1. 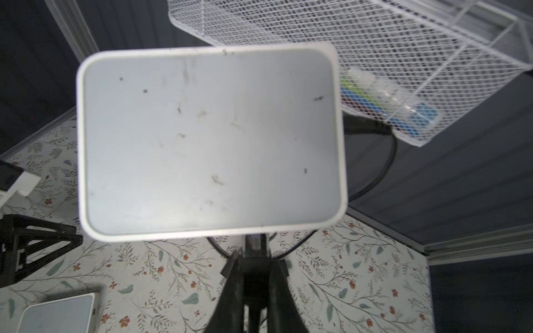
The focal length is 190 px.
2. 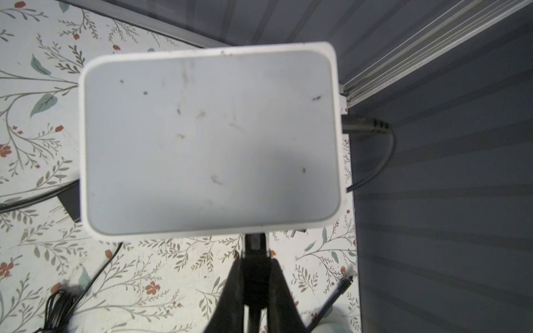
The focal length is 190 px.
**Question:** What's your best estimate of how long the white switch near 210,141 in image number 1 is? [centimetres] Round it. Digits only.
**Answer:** 11

